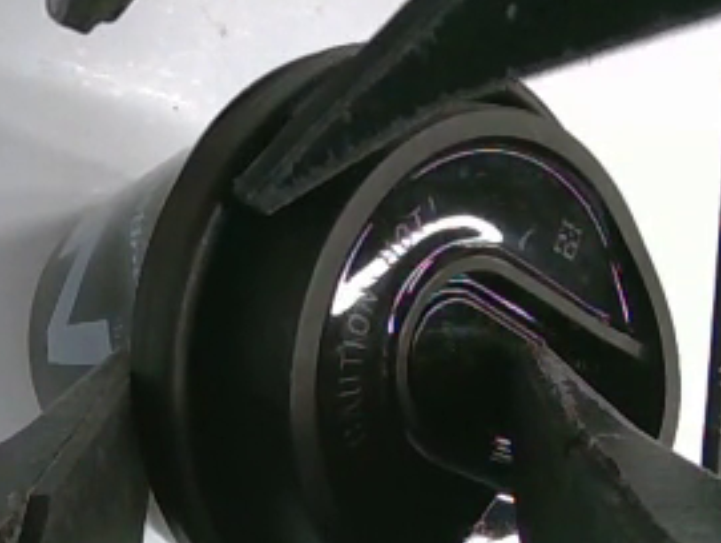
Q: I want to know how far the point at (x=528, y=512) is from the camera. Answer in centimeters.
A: 13.4 cm
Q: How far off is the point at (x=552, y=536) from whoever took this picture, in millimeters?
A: 121 mm
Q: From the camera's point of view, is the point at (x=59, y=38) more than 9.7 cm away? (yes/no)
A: yes
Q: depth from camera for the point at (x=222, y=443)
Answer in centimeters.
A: 13.3 cm
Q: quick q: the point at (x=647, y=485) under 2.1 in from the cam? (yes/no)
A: no
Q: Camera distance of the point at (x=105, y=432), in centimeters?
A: 11.5 cm
